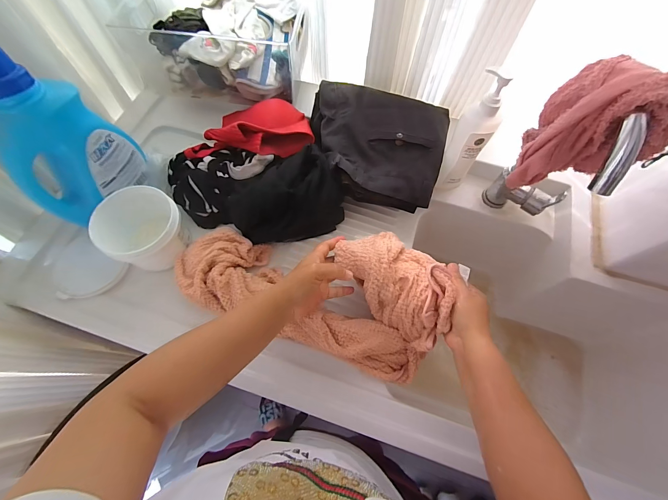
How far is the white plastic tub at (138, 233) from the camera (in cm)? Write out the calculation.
Opposite edges: (88, 233), (187, 233)
Physical size ≈ 17.1 cm
Apparent size = 187 - 88 = 99 px
Focal length ≈ 300 px
Depth = focal length * physical size / apparent size = 300 * 17.1 / 99 = 51.8 cm
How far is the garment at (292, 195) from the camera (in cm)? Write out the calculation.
Opposite edges: (234, 225), (337, 170)
Physical size ≈ 21.0 cm
Apparent size = sqrt((337 - 234)^2 + (225 - 170)^2) = 117 px
Depth = focal length * physical size / apparent size = 300 * 21.0 / 117 = 53.8 cm
